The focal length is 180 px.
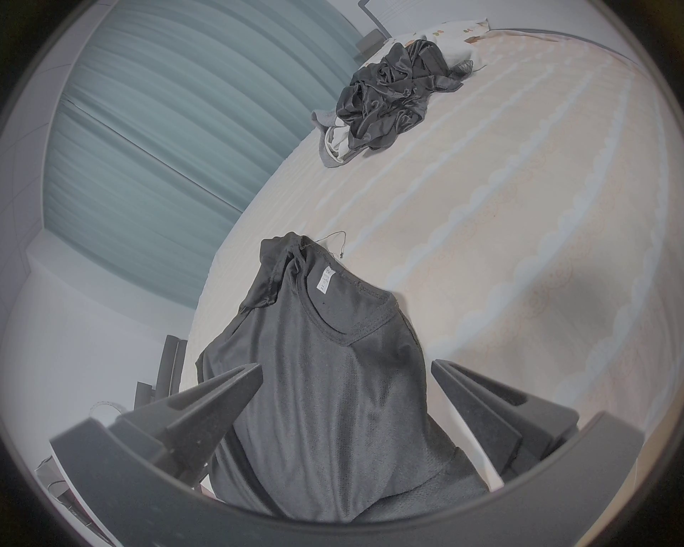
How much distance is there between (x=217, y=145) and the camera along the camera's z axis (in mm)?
1043

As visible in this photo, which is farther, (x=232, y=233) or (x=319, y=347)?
(x=232, y=233)

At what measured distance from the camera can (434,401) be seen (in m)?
0.102

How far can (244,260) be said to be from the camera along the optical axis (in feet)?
1.819

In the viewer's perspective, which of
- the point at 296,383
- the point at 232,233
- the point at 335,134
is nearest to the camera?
the point at 296,383

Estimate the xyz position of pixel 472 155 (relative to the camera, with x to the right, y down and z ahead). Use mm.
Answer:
(148, -132, 157)

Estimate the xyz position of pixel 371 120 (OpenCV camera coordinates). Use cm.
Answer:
(5.2, -26.2, 25.8)

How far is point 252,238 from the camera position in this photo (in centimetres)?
60.1

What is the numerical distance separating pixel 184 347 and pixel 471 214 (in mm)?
2757

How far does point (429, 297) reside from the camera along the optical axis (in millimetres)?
139

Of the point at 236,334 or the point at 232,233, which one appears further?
the point at 232,233

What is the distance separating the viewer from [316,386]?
0.167m

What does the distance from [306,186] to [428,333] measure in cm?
45.2

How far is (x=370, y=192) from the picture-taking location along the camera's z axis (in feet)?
0.824

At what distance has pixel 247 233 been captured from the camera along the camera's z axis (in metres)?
0.710

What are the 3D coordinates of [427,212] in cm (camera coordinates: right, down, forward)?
(8.8, -6.3, 17.3)

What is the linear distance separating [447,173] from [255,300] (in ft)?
1.106

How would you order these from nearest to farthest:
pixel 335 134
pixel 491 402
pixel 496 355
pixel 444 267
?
pixel 491 402 < pixel 496 355 < pixel 444 267 < pixel 335 134

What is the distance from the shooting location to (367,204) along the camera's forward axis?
0.245m

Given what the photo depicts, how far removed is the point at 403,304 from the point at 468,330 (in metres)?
0.057

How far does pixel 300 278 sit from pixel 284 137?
142.0 centimetres

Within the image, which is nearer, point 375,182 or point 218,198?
point 375,182

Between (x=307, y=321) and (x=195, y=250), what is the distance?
2.014 m
